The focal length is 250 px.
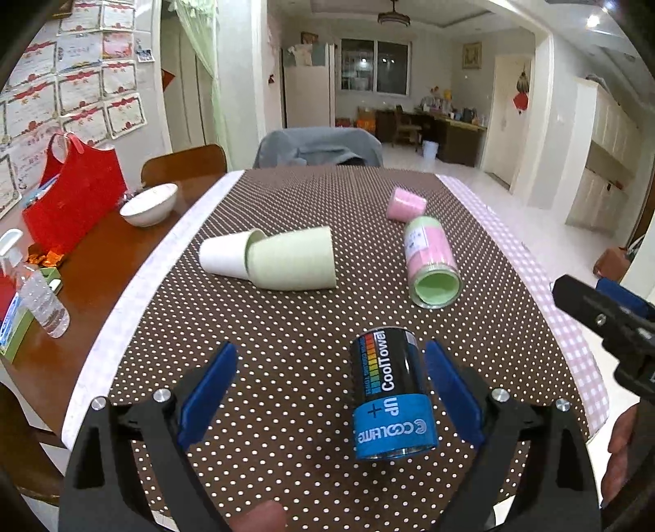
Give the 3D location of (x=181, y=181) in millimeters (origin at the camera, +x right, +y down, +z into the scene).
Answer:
(-510, -324, 722)

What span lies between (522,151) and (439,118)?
1.518 metres

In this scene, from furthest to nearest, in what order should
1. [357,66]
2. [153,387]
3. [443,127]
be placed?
1. [357,66]
2. [443,127]
3. [153,387]

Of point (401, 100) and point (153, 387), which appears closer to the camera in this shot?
point (153, 387)

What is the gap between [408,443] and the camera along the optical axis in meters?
0.136

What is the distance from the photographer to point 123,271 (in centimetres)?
36.6

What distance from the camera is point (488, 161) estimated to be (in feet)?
10.272

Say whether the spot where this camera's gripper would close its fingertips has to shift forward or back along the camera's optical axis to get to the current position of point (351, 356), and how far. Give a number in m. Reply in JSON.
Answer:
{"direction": "forward", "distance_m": 0.084}

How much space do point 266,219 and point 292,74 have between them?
3.612 metres

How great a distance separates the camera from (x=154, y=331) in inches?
10.75

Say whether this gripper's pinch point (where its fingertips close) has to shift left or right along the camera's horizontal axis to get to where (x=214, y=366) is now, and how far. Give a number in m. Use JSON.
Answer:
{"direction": "left", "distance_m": 0.046}

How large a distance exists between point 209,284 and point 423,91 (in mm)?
5286

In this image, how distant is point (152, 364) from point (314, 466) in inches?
8.60

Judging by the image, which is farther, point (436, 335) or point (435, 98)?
point (435, 98)

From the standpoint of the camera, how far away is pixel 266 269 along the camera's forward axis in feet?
0.966

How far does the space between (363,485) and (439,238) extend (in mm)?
302

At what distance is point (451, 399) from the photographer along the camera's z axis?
81 millimetres

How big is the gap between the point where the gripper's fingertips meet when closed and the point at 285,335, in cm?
16.2

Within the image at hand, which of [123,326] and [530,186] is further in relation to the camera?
[530,186]

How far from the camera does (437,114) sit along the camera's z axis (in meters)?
3.423

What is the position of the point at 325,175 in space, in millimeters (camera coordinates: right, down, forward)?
(-9, -274, 658)

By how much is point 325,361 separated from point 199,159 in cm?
93.4

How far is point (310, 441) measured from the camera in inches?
7.40

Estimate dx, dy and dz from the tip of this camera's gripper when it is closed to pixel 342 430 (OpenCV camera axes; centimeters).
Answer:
(1.2, 10.7, 6.7)

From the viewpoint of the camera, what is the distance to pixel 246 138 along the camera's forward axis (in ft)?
6.659

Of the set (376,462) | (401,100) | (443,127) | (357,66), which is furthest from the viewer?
(401,100)

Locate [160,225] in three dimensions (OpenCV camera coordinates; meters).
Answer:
(-0.396, -0.116, 0.488)
